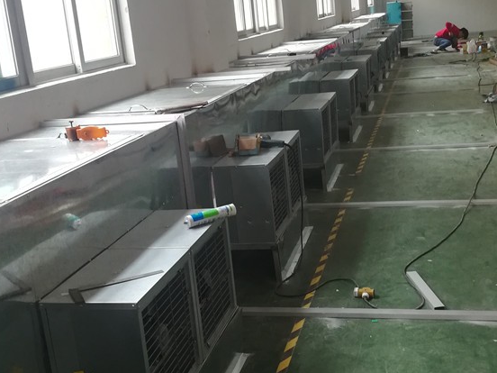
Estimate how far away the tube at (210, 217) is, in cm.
303.8
